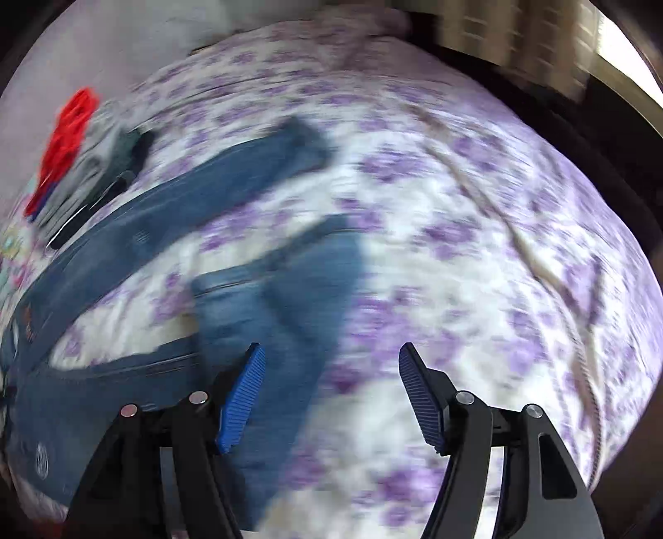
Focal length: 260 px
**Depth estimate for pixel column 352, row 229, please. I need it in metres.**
0.19 m.

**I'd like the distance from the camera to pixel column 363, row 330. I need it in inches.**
6 in.

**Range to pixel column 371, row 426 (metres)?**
0.13 m.

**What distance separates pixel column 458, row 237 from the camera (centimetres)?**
19 cm.

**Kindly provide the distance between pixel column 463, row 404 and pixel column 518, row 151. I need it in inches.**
13 in.

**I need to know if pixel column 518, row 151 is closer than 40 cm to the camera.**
Yep.

